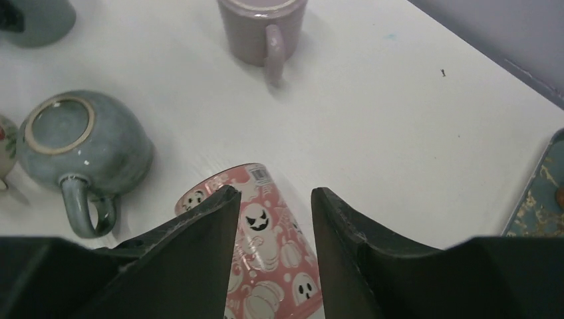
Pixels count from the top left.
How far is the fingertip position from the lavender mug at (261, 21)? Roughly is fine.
Close to 21 centimetres.
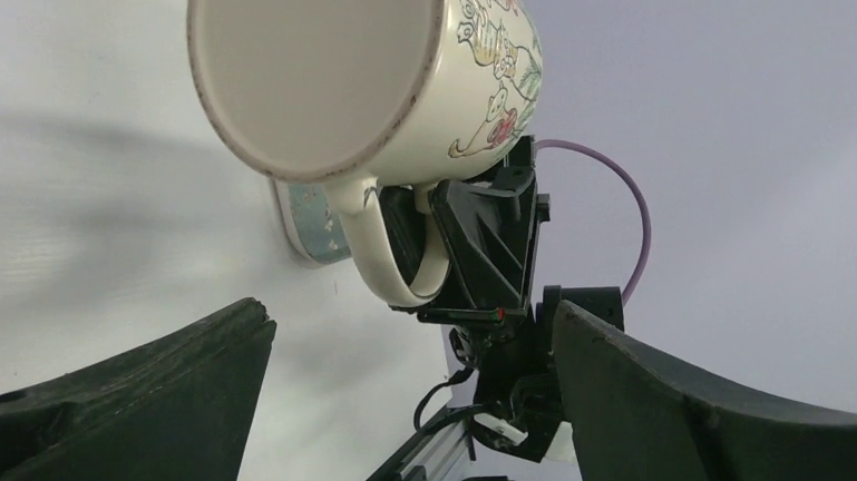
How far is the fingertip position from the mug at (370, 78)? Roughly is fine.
Close to 7 centimetres.
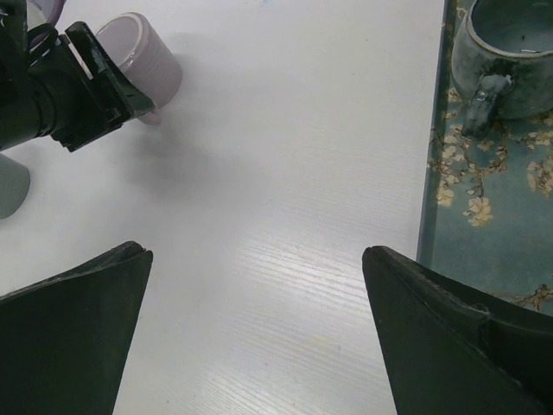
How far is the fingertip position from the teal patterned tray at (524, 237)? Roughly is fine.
Close to 25 centimetres.
